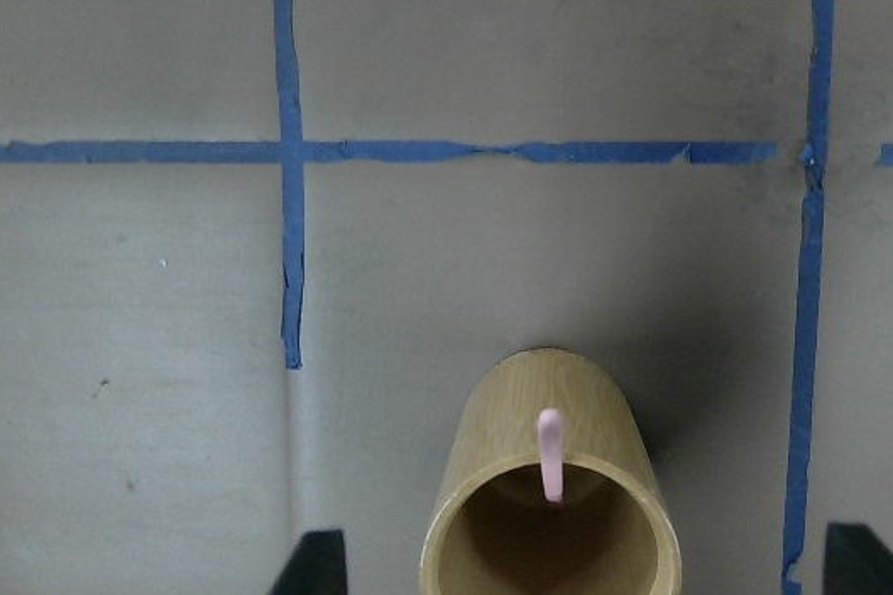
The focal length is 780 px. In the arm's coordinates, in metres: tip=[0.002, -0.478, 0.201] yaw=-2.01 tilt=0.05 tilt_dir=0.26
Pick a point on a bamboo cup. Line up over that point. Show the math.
Bamboo cup: pixel (536, 582)
Going straight down, the gripper lands at: (569, 419)
Gap right in the image ~ -0.012 m
Gap up in the image ~ -0.075 m
Image right, in the arm's axes = (cos(yaw), sin(yaw)) = (cos(-2.01), sin(-2.01)) = (-0.425, -0.905)
Image up, in the arm's axes = (-sin(yaw), cos(yaw)) = (0.905, -0.425)
Move = gap right * image right + gap up * image up = -0.012 * (-0.425, -0.905) + (-0.075) * (0.905, -0.425) = (-0.063, 0.043) m
Target = tip + move = (0.002, -0.478) + (-0.063, 0.043) = (-0.061, -0.435) m
Length of the move = sqrt((-0.063)**2 + 0.043**2) = 0.076 m
Lined up before the move (within 0.02 m)? 0.076 >= 0.02, so no
